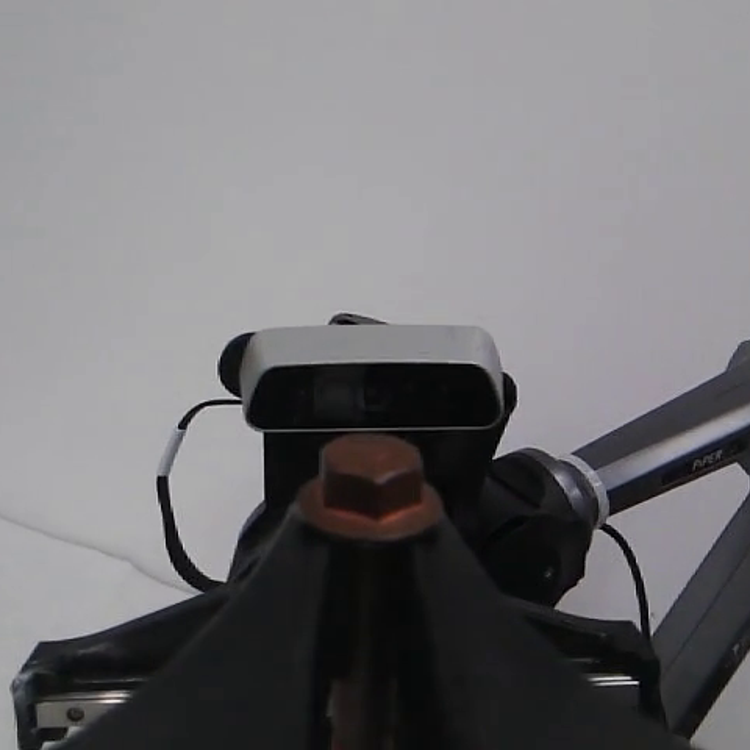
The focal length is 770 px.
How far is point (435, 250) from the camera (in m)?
0.676
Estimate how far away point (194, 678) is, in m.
0.071
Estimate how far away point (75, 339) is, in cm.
73.6
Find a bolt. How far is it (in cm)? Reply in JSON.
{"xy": [371, 472], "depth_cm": 10.0}
